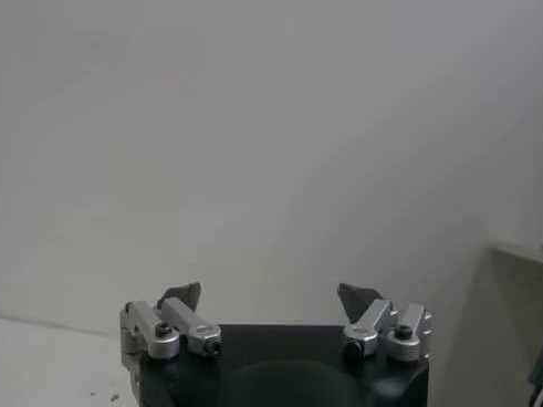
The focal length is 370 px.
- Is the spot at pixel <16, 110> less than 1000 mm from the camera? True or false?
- True
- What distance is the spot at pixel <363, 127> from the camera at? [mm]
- 573 mm
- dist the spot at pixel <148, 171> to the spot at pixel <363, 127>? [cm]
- 34 cm
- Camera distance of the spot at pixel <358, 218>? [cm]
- 59 cm
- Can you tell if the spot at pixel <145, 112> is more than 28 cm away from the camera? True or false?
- True
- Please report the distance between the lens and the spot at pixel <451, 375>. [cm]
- 62 cm
